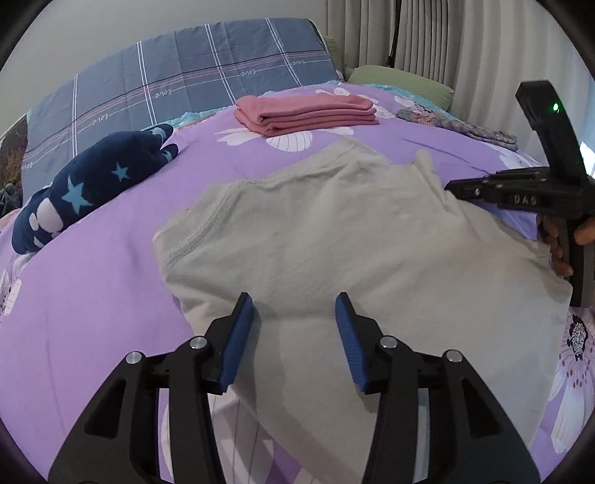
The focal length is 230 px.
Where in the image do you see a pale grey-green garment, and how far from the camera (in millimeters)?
(335, 242), 147 millimeters

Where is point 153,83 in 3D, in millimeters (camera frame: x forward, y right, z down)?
(555, -511, -572)

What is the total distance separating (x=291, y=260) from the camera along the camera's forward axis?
0.140m

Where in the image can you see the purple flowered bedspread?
(93, 298)

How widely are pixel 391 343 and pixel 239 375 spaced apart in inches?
2.81

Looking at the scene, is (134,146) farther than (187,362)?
Yes

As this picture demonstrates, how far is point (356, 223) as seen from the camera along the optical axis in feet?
0.514

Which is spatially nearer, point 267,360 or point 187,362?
point 187,362

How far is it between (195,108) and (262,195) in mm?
720

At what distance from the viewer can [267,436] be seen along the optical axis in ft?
0.250

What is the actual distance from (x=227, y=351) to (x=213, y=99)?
86.5cm

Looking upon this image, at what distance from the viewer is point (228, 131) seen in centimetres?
34.6

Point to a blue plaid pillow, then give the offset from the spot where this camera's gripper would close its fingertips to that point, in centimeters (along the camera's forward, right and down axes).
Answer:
[179, 86], offset (47.7, -42.0, -59.8)

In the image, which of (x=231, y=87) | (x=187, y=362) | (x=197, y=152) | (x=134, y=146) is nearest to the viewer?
(x=187, y=362)

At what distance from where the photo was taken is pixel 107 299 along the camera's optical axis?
0.390ft

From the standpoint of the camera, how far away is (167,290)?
0.127 meters

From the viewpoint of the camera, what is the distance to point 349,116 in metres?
0.295

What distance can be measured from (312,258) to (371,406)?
0.091 metres

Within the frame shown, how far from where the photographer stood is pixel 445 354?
0.063 metres

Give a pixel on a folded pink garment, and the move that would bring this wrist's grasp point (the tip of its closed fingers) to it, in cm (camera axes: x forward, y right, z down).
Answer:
(305, 112), offset (14.3, 1.4, -20.9)

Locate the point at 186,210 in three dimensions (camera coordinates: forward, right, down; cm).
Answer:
(15.9, -8.2, -2.4)
